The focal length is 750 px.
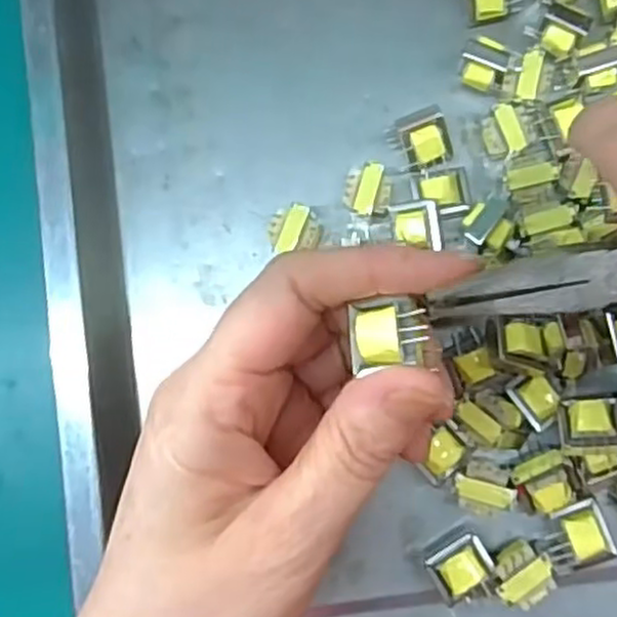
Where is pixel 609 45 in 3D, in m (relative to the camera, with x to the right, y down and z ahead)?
(0.103, -0.090, 0.243)

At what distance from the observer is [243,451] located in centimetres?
17.9

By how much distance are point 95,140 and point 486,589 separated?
0.20 metres

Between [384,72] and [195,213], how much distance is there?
0.09 meters

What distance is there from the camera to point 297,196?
10.74 inches

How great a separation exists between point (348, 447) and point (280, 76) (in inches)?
6.13

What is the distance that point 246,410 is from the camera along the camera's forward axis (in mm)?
178

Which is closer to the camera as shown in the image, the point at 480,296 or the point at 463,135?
the point at 480,296

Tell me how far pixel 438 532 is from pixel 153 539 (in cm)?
12.1

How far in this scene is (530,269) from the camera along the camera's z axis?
0.17 m

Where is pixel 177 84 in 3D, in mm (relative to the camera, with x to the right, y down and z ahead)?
(-49, -85, 279)

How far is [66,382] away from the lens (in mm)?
260

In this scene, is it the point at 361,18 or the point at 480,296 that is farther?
the point at 361,18

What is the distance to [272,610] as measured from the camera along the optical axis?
0.17 m

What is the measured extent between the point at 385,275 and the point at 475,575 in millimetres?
121

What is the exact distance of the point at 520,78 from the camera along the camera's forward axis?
24.8 centimetres

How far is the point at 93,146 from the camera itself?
0.890ft

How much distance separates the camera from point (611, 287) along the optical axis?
16.8cm

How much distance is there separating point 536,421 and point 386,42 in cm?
14.6

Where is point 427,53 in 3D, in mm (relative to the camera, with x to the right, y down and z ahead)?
(44, -95, 268)
